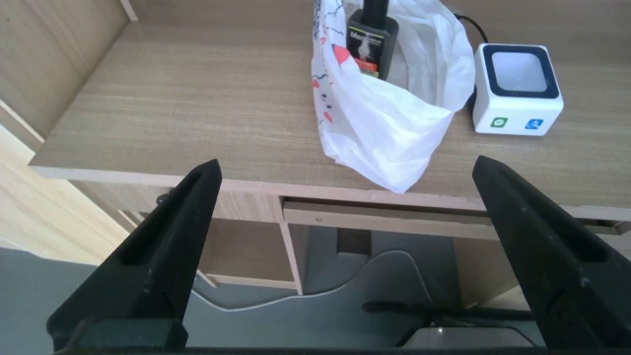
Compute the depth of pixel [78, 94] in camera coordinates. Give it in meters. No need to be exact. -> 0.49 meters.
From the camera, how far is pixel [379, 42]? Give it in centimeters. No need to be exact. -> 39 centimeters.
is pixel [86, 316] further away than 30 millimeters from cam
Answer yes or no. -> Yes.
